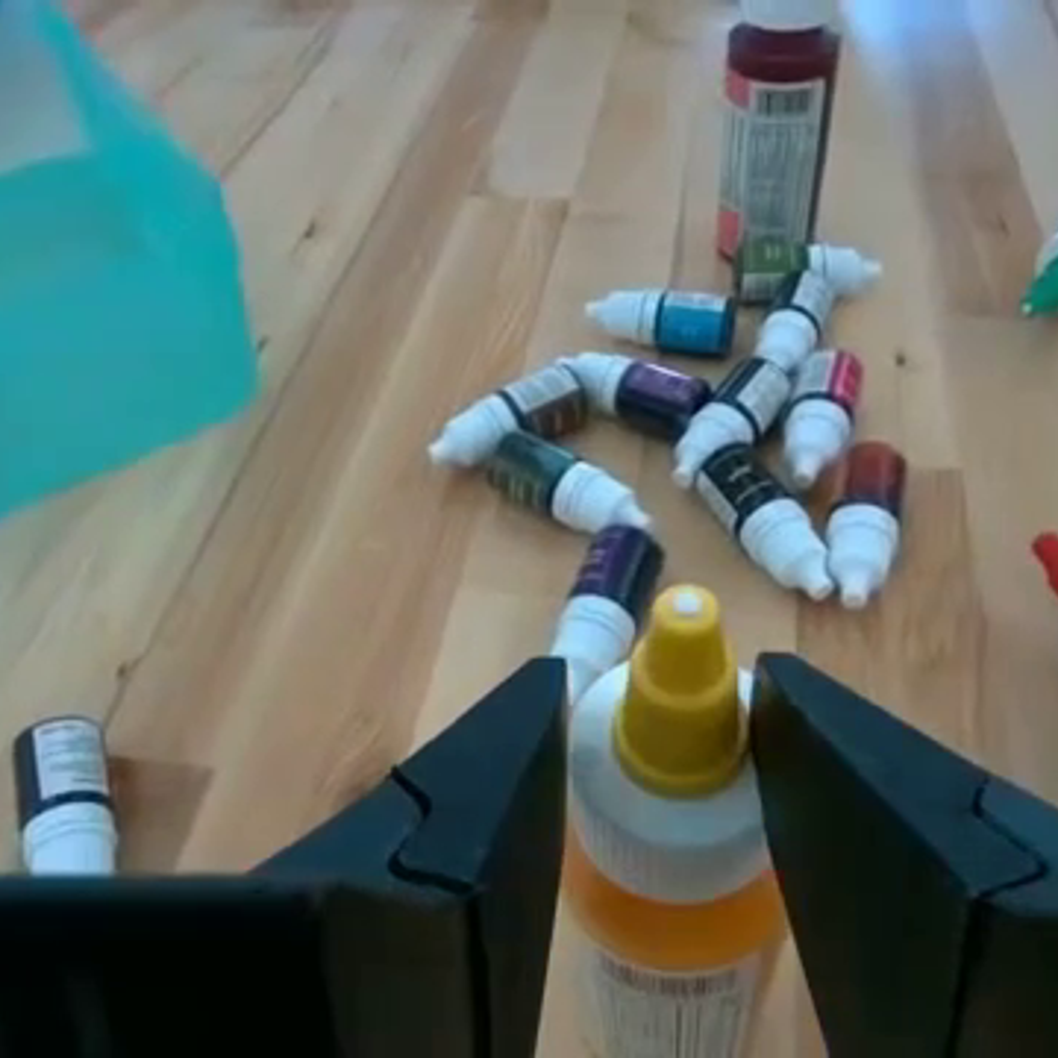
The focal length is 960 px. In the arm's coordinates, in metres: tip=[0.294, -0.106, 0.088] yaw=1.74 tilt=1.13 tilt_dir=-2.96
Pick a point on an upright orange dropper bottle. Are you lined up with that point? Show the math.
Upright orange dropper bottle: pixel (668, 853)
Going straight down, the gripper lands at: (667, 703)
Offset right in the picture ≈ -0.001 m
Offset up in the picture ≈ -0.016 m
Picture right, in the arm's axes = (cos(yaw), sin(yaw)) = (cos(1.74), sin(1.74)) = (-0.168, 0.986)
Picture up, in the arm's axes = (-sin(yaw), cos(yaw)) = (-0.986, -0.168)
Move = offset right · picture right + offset up · picture up = -0.001 · (-0.168, 0.986) + (-0.016) · (-0.986, -0.168) = (0.016, 0.002) m
Goal = tip + move = (0.294, -0.106) + (0.016, 0.002) = (0.310, -0.104) m
Length of the move = √(0.016² + 0.002²) = 0.016 m
Lined up (within 0.02 m)? 0.016 < 0.02, so yes
